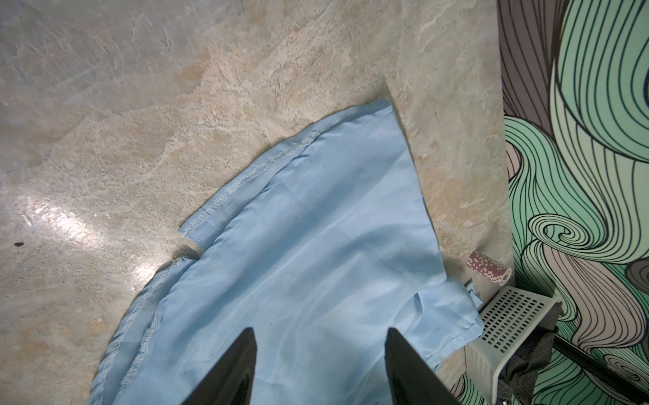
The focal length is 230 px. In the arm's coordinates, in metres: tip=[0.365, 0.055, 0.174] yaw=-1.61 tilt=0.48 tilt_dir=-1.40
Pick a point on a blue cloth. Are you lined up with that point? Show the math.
Blue cloth: pixel (318, 266)
Where the gripper would land: (243, 205)
Error right in the image ≈ 0.076 m
Error up in the image ≈ -0.083 m
Image right, in the arm's axes = (cos(yaw), sin(yaw)) = (cos(-1.61), sin(-1.61)) = (-0.039, -0.999)
Image up, in the arm's axes = (-sin(yaw), cos(yaw)) = (0.999, -0.039)
Move = error right · image right + error up · image up = 0.076 · (-0.039, -0.999) + (-0.083) · (0.999, -0.039) = (-0.086, -0.073) m
New position = tip + move = (0.365, 0.055) + (-0.086, -0.073) = (0.279, -0.018) m
Length of the move = √((-0.086)² + (-0.073)²) = 0.113 m
Lined up (within 0.02 m)? 0.113 ≥ 0.02, so no
